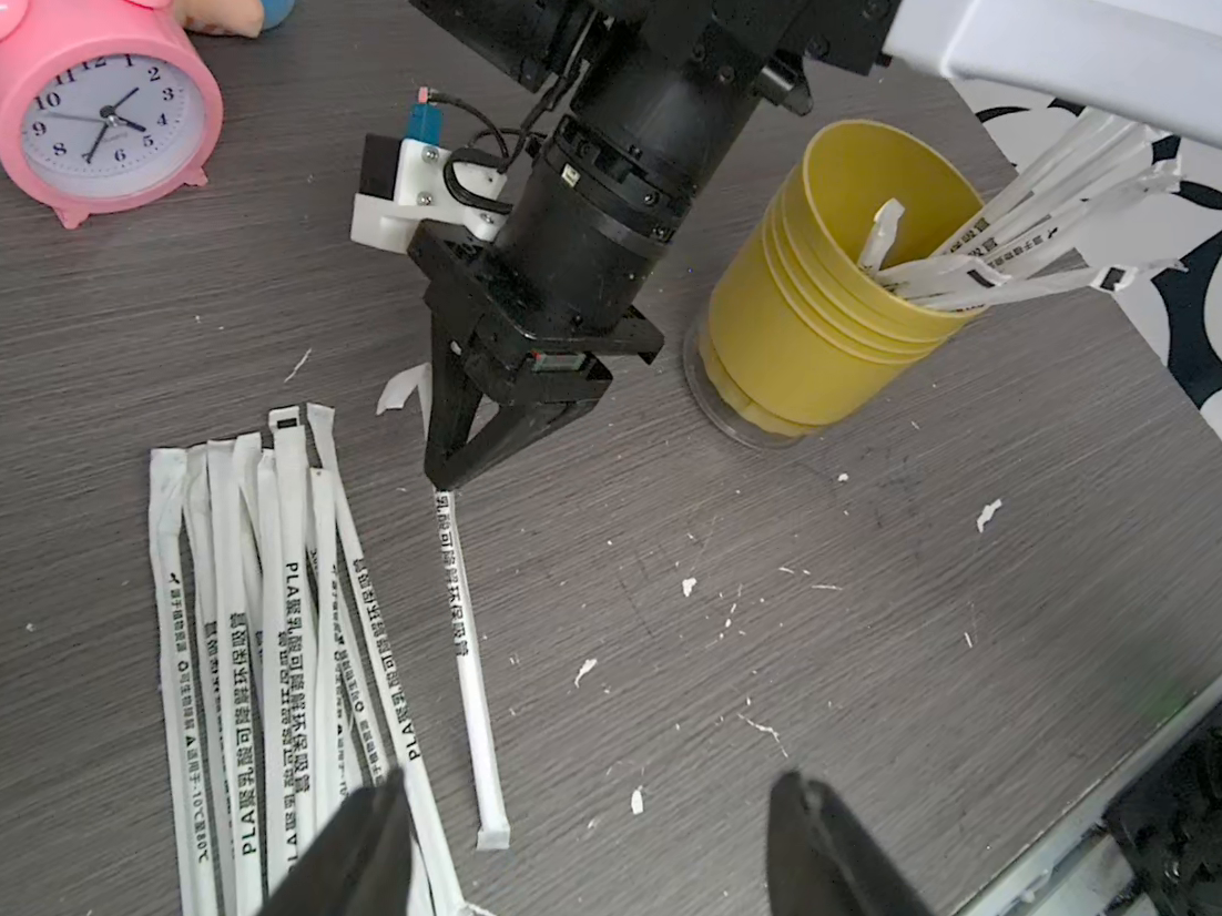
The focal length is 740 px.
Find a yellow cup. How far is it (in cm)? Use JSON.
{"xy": [804, 337], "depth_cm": 37.7}
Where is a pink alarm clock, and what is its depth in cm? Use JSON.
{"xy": [87, 88], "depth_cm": 34.7}
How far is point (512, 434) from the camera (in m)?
0.287
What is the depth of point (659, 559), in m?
0.413
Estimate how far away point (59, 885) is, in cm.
27.7
